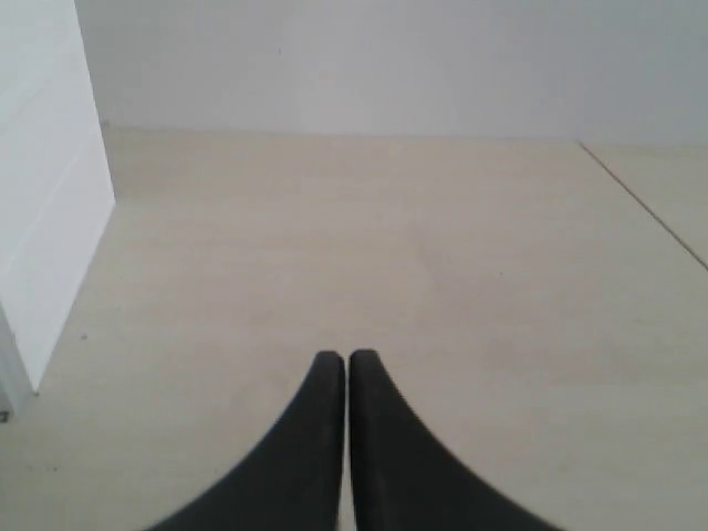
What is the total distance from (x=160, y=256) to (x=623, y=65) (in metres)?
0.510

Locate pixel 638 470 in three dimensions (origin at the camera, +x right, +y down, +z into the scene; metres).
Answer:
(0.142, 0.113, 0.274)

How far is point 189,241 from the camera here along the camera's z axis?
422 millimetres

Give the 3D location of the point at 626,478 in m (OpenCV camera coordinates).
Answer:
(0.134, 0.115, 0.270)

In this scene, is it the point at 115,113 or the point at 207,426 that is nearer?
the point at 207,426

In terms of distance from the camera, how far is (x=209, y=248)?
41.6 centimetres

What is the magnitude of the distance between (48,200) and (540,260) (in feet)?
1.137

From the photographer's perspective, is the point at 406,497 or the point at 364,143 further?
the point at 364,143

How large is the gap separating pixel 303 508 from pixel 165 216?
42.0cm

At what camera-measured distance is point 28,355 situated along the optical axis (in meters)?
0.288

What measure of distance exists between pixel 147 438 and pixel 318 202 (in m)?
0.262

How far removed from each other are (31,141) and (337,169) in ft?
0.941

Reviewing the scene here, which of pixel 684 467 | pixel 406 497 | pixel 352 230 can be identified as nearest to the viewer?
pixel 406 497

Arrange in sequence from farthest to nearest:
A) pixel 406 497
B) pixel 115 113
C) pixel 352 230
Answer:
pixel 115 113
pixel 352 230
pixel 406 497

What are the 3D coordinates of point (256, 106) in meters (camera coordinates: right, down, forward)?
(-0.105, -0.149, 0.597)

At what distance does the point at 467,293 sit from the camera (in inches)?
15.20

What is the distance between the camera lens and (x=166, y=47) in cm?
55.9

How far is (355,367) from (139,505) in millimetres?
188

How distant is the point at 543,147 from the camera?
0.630m

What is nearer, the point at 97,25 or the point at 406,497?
the point at 406,497

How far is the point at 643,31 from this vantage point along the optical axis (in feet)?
1.866

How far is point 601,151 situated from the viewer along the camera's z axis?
2.080 feet

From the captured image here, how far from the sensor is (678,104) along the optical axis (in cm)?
61.9
